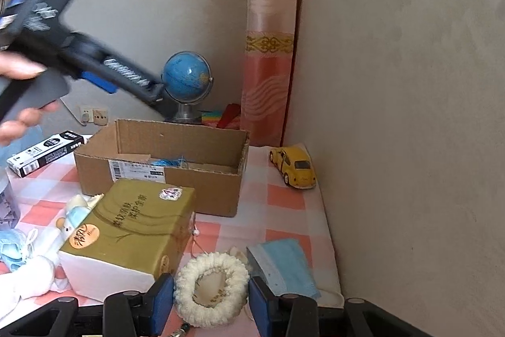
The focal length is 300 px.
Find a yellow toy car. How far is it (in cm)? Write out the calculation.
Pixel: (292, 161)
Endpoints: (281, 175), (309, 156)
Span in pixels = √((309 − 281)² + (175 − 156)²) = 34 px
True span ≈ 5.3 cm
Depth = focal length × true span / span in pixels = 300 × 5.3 / 34 = 46.8 cm
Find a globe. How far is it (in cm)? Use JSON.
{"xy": [187, 77], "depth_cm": 106.8}
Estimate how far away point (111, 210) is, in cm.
28.6
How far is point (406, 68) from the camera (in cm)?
18.9
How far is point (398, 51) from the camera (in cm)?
19.8
